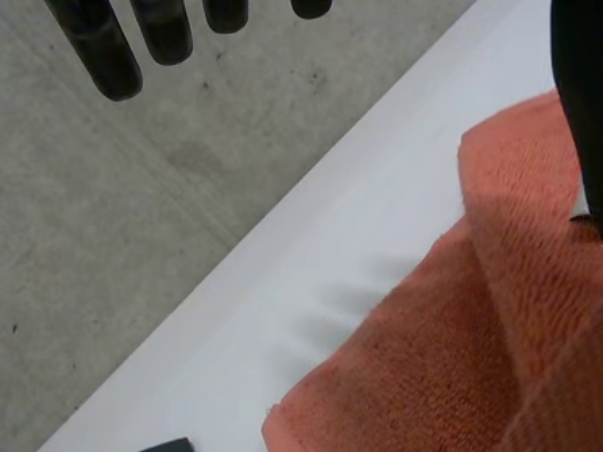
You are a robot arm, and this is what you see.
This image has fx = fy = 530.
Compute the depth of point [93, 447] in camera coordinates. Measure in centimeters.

40.4

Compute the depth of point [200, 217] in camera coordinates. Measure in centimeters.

58.9

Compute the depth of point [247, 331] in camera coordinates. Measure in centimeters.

35.6

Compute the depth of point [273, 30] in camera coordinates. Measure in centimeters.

61.9

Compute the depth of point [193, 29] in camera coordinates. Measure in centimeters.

58.3

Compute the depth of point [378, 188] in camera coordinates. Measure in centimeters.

39.0

